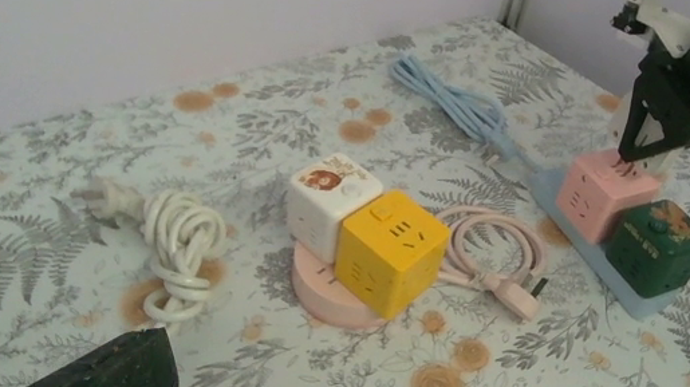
An arrow in the image starts at the dark green cube at <658, 245> and ends at the yellow cube at <393, 237>. Ignoring vertical movement, which way does it point, right or left?
Options: left | right
left

From the camera's view, does putting your hand on the left side of the pink socket cube at <606, 185> and pushing move the pink socket cube at <606, 185> toward the yellow cube at <393, 237>?
Options: no | yes
no

To get the dark green cube at <658, 245> farther from the gripper, should someone slide it left or right in the camera image?
Options: left | right
right

If a hook dragged the pink socket cube at <606, 185> horizontally until it reached the nearer side edge of the picture, would it move left or right?
Options: right | left
right

